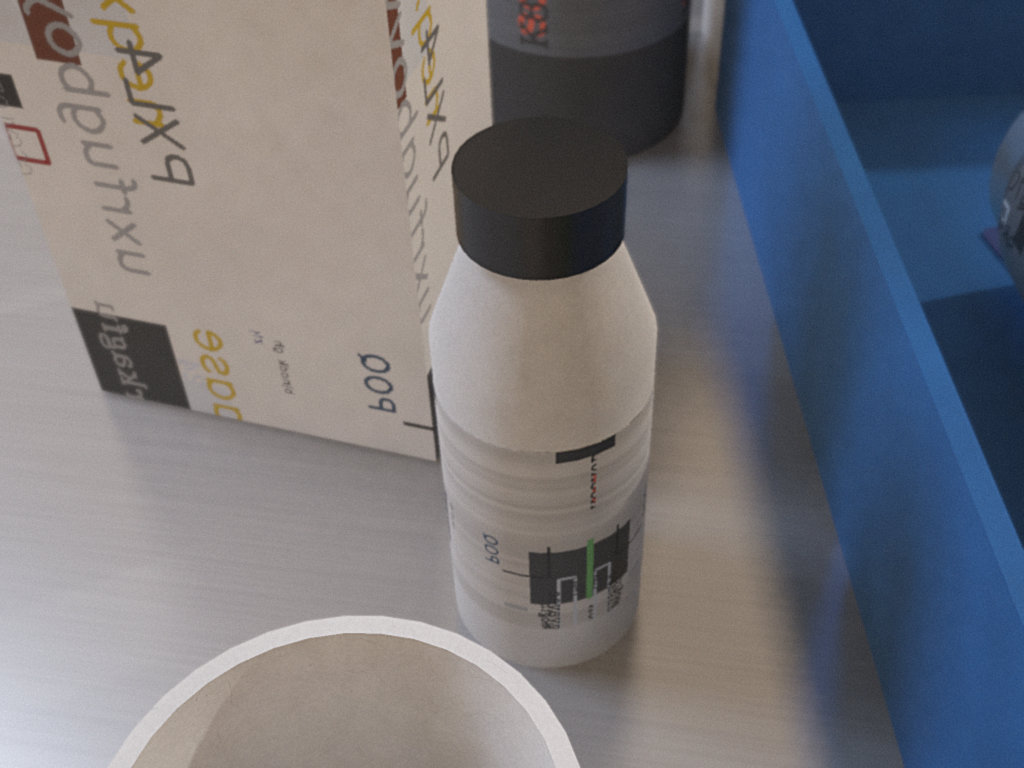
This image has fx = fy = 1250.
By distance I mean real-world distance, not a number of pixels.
So how far is the spot at <601, 262> from the spot at <126, 53>? No need to be exact. Say it as you would aloud.
Twelve centimetres.

Straight-line distance, the spot at <999, 743> to the bottle at <544, 392>? No need to be exact. Say it as you would aloud.
Ten centimetres.

Depth estimate for the spot at <746, 209>, please. No need to be exact. Say it as you would aloud.
Thirty-nine centimetres.

Tell me if the spot at <969, 389> is farther away than the spot at <601, 262>. (yes/no)
Yes.

Distance from the spot at <746, 209> to the spot at <538, 528>? No need to be exact. Say it as you would aloud.
Eighteen centimetres.

